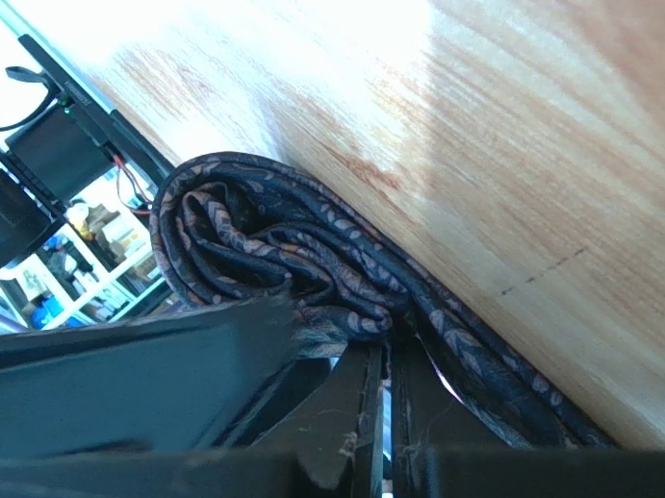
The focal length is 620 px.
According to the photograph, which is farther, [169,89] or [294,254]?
[169,89]

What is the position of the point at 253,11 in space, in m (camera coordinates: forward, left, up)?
(0.101, 0.012, 0.038)

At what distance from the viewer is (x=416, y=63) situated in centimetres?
7.2

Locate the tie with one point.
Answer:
(262, 236)

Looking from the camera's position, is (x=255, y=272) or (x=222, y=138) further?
(x=222, y=138)

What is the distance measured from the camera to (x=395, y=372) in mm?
110

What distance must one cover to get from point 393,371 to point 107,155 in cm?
44.5

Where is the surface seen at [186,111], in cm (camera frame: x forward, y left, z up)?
(21.6, 4.8, 4.6)

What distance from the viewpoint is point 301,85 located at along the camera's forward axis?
107 millimetres

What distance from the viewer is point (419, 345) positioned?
0.127m

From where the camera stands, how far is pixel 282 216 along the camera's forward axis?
0.152 metres

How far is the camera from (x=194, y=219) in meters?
0.152

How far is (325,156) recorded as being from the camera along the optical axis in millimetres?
125

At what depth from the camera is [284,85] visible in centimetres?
11.4

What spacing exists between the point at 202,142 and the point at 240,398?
141 millimetres

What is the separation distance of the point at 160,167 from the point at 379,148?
0.382 meters

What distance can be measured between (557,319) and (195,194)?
9.7 cm

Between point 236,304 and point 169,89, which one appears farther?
point 169,89
